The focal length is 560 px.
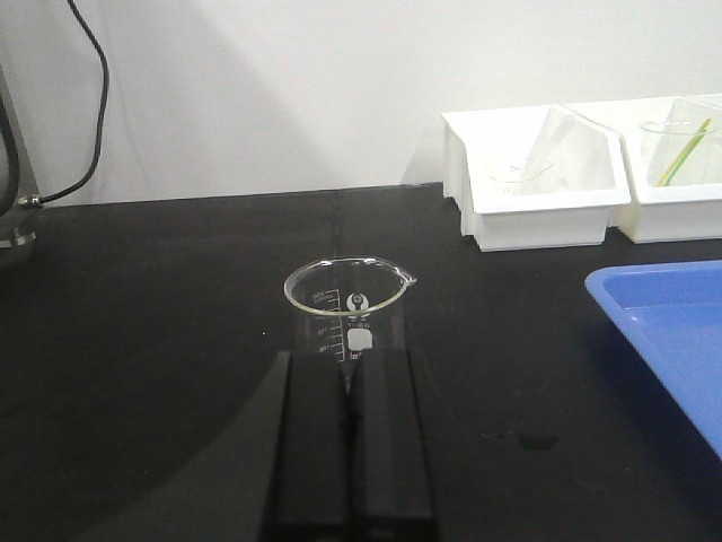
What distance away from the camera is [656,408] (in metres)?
0.360

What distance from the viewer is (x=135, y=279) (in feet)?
1.932

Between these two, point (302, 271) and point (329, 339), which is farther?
point (302, 271)

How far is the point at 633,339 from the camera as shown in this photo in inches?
14.90

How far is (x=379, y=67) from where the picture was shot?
0.771 m

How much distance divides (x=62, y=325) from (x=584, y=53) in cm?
72.0

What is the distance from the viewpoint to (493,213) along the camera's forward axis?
21.80 inches

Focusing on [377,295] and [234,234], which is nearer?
[377,295]

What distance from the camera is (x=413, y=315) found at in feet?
1.595

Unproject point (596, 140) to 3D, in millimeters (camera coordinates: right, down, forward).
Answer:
(261, -115, 592)

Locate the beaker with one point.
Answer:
(346, 320)

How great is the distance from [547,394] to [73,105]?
731mm

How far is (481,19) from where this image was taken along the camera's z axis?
74.6 cm

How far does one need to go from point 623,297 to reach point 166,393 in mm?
370

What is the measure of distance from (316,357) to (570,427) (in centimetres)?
29.5

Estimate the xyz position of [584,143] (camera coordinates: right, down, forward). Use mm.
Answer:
(260, -116, 618)

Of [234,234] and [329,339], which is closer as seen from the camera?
[329,339]

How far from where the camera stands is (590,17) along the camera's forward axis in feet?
2.446
